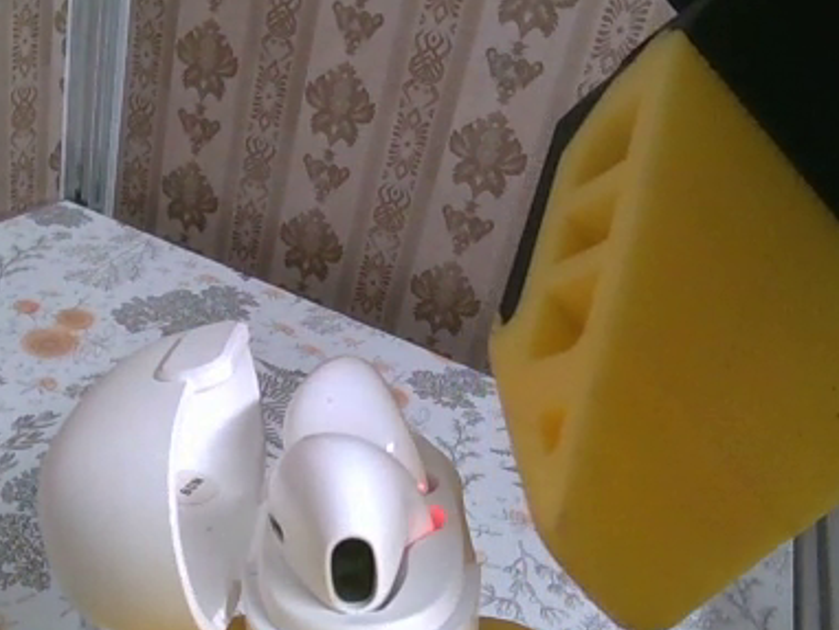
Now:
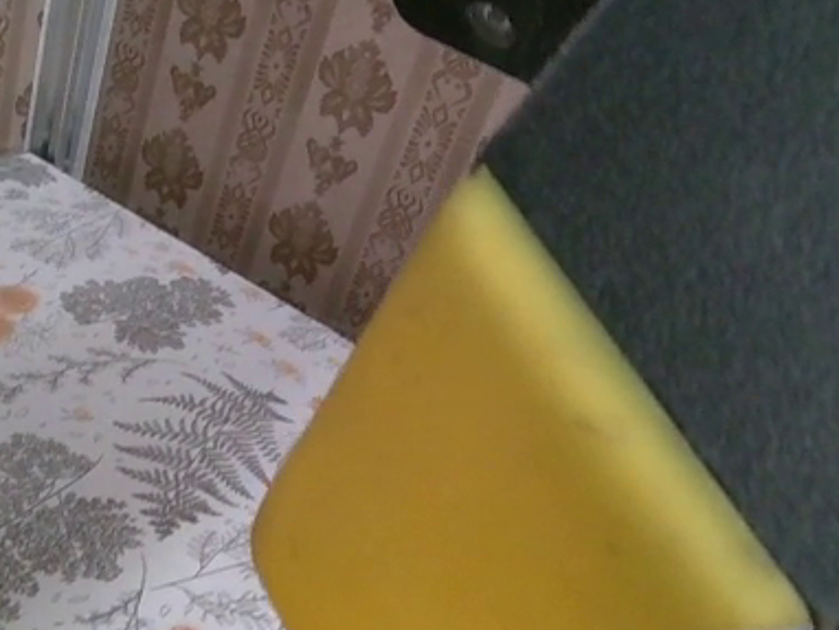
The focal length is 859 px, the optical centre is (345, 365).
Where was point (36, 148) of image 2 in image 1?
[70, 195]
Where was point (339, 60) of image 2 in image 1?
[322, 83]
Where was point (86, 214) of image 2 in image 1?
[122, 244]
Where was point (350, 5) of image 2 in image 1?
[324, 35]
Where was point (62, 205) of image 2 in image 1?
[101, 239]
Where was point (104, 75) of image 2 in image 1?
[121, 125]
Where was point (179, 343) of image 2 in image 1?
hidden
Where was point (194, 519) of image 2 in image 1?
hidden
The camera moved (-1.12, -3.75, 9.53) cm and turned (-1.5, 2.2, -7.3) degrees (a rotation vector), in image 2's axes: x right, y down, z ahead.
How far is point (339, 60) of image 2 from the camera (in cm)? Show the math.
In image 1: (322, 83)
Lens distortion: small
Without the rotation = (322, 83) rotated by (1.5, -2.2, 7.3) degrees = (327, 55)
Parallax in x = 327 − 339 = -12 px
Pixels from centre = 327 − 345 = -18 px
Depth = (focal length × move right − pixels from centre × move ahead) / parallax = (859 × (-1.12) − (-18) × 9.53) / (-12) = (-962.08 − (-171.54)) / (-12) = -790.54 / (-12) = 65.9 cm
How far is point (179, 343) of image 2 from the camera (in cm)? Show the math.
In image 1: hidden, so can't triangulate
Depth ≈ 57.8 cm
